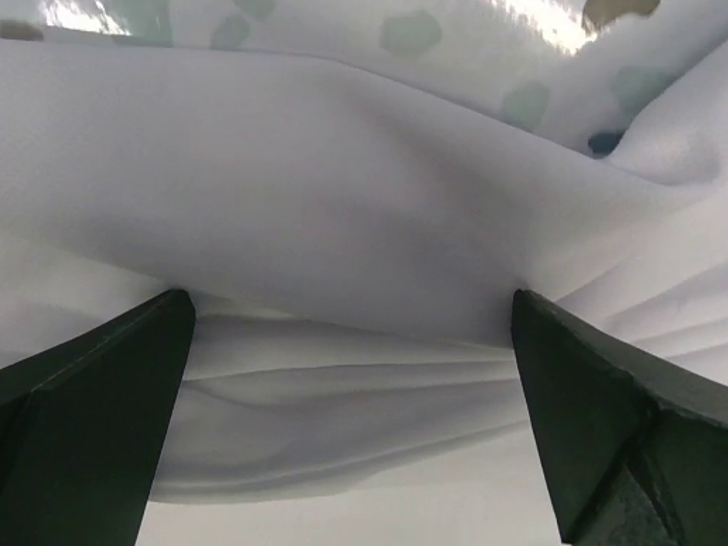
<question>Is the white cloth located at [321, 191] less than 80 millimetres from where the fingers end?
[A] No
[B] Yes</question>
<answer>[B]</answer>
